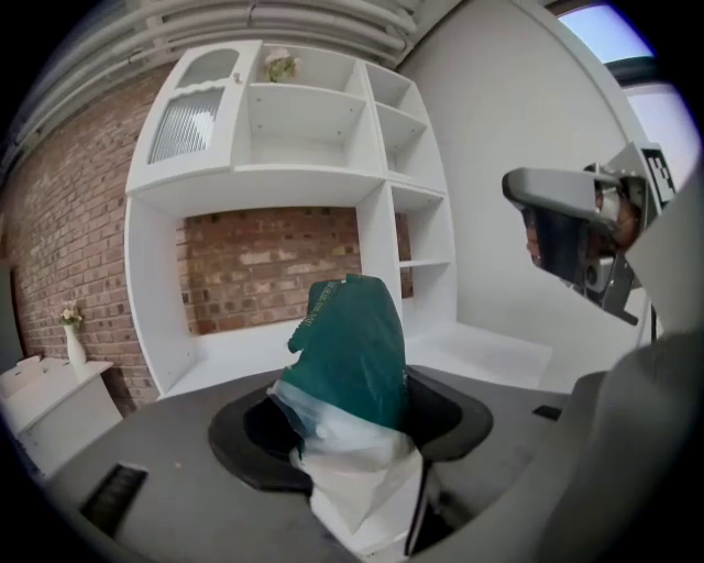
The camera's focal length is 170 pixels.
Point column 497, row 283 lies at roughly twenty-six inches from the camera.
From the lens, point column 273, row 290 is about twenty-five inches away.
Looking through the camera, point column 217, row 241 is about twenty-one inches away.
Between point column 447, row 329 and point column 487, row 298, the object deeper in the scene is point column 487, row 298.
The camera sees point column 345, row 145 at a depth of twenty-four inches.
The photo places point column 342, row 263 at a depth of twenty-nine inches.
